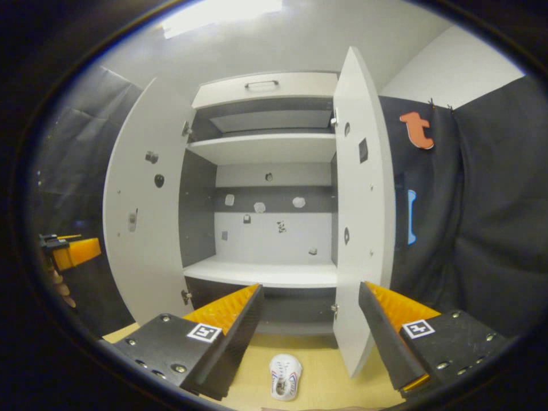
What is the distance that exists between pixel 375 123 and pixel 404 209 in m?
0.744

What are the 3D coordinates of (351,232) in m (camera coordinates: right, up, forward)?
(0.142, -0.056, 0.310)

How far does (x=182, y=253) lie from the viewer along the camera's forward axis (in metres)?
0.529

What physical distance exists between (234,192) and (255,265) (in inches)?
14.15

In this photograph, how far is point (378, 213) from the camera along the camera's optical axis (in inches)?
7.65

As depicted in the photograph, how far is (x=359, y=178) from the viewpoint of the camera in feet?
0.879

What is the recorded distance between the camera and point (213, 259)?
0.695m

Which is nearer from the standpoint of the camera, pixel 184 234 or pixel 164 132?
pixel 164 132

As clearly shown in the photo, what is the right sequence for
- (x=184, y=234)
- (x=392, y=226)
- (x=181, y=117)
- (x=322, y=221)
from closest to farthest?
(x=392, y=226)
(x=181, y=117)
(x=184, y=234)
(x=322, y=221)

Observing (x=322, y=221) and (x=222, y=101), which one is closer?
(x=222, y=101)

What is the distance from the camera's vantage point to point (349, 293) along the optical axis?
300 millimetres

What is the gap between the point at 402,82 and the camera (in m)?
1.281

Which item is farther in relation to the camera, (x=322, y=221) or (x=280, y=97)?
(x=322, y=221)

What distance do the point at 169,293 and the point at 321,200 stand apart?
0.668 metres

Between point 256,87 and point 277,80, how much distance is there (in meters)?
0.078

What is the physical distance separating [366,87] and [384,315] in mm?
313

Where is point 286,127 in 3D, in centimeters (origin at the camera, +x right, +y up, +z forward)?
(4.0, 38.3, 72.0)

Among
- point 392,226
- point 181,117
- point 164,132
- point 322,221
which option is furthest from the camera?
point 322,221

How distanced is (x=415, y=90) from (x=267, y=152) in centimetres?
186.3

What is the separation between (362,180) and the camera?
25.1 cm

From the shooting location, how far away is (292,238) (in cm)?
73.7

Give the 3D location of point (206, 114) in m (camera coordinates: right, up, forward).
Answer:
(-0.268, 0.379, 0.574)

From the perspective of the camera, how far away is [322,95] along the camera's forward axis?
0.460 metres
